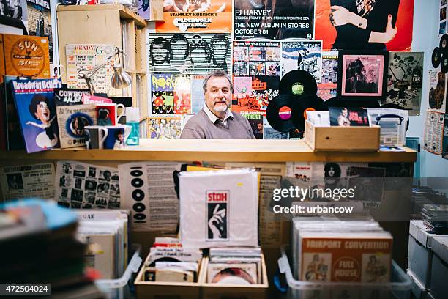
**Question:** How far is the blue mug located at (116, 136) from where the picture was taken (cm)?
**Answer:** 266.3 cm

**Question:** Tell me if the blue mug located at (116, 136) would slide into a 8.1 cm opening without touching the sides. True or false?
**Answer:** False

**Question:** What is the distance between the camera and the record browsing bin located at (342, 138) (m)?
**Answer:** 2.618 m

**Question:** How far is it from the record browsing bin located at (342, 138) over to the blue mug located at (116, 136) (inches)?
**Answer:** 36.2 in

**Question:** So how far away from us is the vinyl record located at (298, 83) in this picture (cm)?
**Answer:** 499.9 cm

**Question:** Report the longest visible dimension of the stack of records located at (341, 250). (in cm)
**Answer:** 37.2 cm

